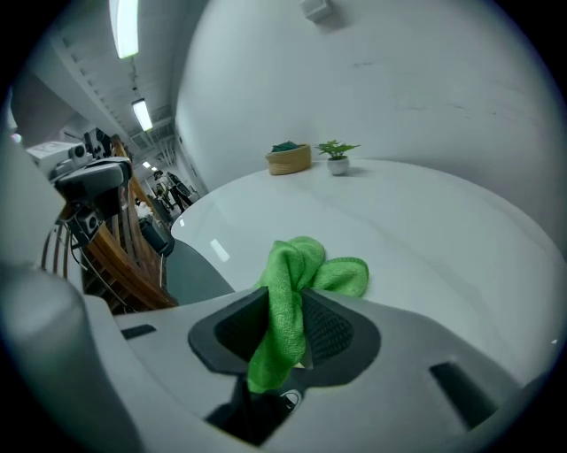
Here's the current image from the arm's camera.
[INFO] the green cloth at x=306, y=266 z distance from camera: 12.1 centimeters
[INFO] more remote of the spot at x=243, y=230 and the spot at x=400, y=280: The spot at x=243, y=230
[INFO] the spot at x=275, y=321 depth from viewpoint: 9.0 centimeters
